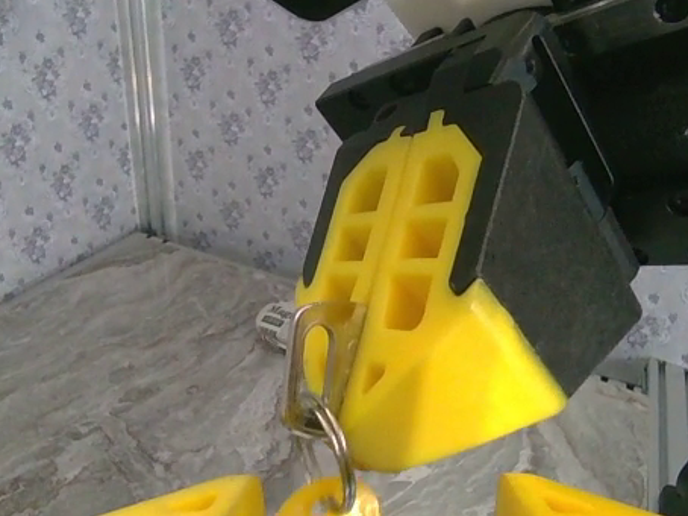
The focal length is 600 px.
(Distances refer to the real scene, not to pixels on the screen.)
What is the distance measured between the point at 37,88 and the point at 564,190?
0.747 m

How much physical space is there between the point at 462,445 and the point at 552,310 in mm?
29

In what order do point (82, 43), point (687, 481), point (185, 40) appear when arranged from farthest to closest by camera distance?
point (185, 40)
point (82, 43)
point (687, 481)

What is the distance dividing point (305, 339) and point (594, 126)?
7.5 cm

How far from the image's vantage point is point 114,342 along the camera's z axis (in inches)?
25.86

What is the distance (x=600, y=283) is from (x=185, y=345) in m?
0.599

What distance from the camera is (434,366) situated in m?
0.097

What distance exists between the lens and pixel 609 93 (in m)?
0.118

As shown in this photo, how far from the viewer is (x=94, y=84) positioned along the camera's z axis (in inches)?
31.02

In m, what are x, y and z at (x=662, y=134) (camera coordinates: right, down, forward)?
(0.063, -0.024, 0.115)

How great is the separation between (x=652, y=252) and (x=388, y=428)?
7.9 centimetres

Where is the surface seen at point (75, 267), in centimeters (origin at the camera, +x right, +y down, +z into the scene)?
(-35.5, 1.4, 80.0)

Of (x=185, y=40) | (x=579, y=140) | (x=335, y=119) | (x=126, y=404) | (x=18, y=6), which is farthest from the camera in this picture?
(x=185, y=40)

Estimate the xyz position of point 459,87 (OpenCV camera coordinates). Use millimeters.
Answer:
(22, -33, 114)

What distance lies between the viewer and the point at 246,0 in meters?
0.747

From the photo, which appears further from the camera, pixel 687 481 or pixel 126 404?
pixel 126 404

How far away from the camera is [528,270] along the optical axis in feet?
0.331

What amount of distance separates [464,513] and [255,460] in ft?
0.615

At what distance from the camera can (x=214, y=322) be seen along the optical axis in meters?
0.702

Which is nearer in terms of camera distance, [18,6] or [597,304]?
[597,304]

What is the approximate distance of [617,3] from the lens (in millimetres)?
108

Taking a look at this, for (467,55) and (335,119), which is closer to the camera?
(467,55)

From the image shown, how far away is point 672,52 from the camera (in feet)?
0.356
